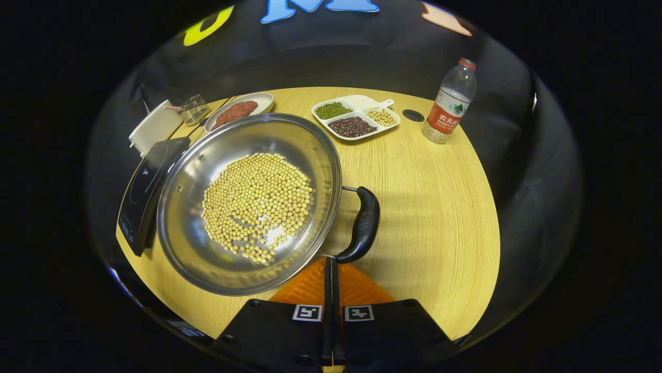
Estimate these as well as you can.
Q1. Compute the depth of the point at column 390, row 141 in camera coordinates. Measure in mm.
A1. It's roughly 288 millimetres from the lens.

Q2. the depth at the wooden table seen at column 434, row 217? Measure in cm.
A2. The camera is 20.2 centimetres from the wooden table seen at column 434, row 217.

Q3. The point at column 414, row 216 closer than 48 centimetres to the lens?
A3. yes

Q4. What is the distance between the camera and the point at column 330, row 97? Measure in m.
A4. It's 0.400 metres away.

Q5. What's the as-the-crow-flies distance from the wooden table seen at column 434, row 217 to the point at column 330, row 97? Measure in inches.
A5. Roughly 16.5 inches.

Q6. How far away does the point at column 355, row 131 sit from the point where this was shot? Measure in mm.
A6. I'd say 286 millimetres.

